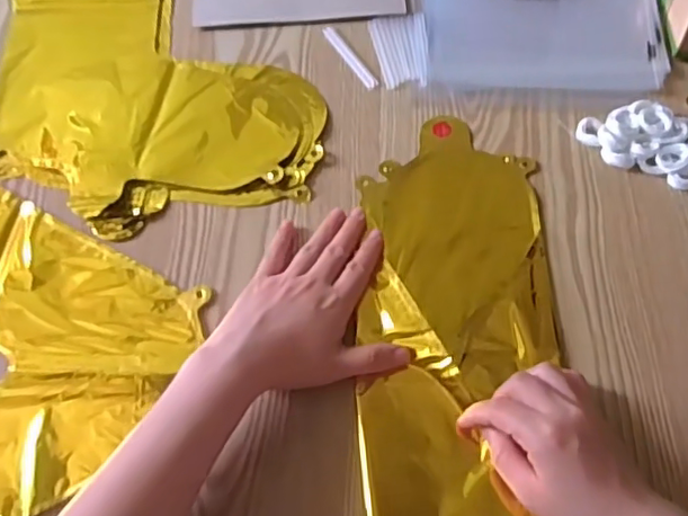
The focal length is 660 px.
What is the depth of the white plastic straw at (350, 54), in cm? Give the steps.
Opposite edges: (324, 27), (376, 89)
Actual size ≈ 7.0 cm
Apparent size = √((376 - 324)² + (89 - 27)²) = 81 px
Distance = focal length × actual size / apparent size = 660 × 7.0 / 81 = 57.0 cm
